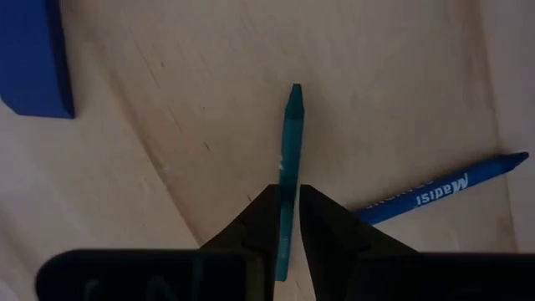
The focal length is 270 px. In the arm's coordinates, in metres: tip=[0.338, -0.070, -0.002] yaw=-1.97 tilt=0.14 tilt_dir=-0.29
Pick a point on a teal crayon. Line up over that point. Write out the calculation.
Teal crayon: at (290, 142)
Going straight down, the gripper lands at: (292, 192)
Error right in the picture ≈ -0.002 m
Error up in the picture ≈ 0.024 m
Picture right, in the arm's axes = (cos(yaw), sin(yaw)) = (cos(-1.97), sin(-1.97)) = (-0.389, -0.921)
Picture up, in the arm's axes = (-sin(yaw), cos(yaw)) = (0.921, -0.389)
Move = error right * picture right + error up * picture up = -0.002 * (-0.389, -0.921) + 0.024 * (0.921, -0.389) = (0.023, -0.007) m
Target = tip + move = (0.338, -0.070) + (0.023, -0.007) = (0.361, -0.077) m
Distance to move = sqrt(0.023^2 + (-0.007)^2) = 0.024 m
Lined up already (within 0.02 m)? 0.024 >= 0.02, so no
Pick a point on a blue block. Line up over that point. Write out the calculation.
Blue block: at (33, 58)
Going straight down, the gripper lands at: (292, 192)
Error right in the picture ≈ -0.091 m
Error up in the picture ≈ 0.055 m
Picture right, in the arm's axes = (cos(yaw), sin(yaw)) = (cos(-1.97), sin(-1.97)) = (-0.389, -0.921)
Picture up, in the arm's axes = (-sin(yaw), cos(yaw)) = (0.921, -0.389)
Move = error right * picture right + error up * picture up = -0.091 * (-0.389, -0.921) + 0.055 * (0.921, -0.389) = (0.086, 0.062) m
Target = tip + move = (0.338, -0.070) + (0.086, 0.062) = (0.424, -0.008) m
Distance to move = sqrt(0.086^2 + 0.062^2) = 0.106 m
Lined up already (within 0.02 m)? 0.106 >= 0.02, so no
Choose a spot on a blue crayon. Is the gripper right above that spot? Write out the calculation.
Blue crayon: at (435, 194)
Going straight down, the gripper lands at: (292, 192)
Error right in the picture ≈ 0.058 m
Error up in the picture ≈ 0.002 m
Picture right, in the arm's axes = (cos(yaw), sin(yaw)) = (cos(-1.97), sin(-1.97)) = (-0.389, -0.921)
Picture up, in the arm's axes = (-sin(yaw), cos(yaw)) = (0.921, -0.389)
Move = error right * picture right + error up * picture up = 0.058 * (-0.389, -0.921) + 0.002 * (0.921, -0.389) = (-0.021, -0.054) m
Target = tip + move = (0.338, -0.070) + (-0.021, -0.054) = (0.317, -0.124) m
Distance to move = sqrt((-0.021)^2 + (-0.054)^2) = 0.058 m
Lined up (within 0.02 m)? 0.058 >= 0.02, so no
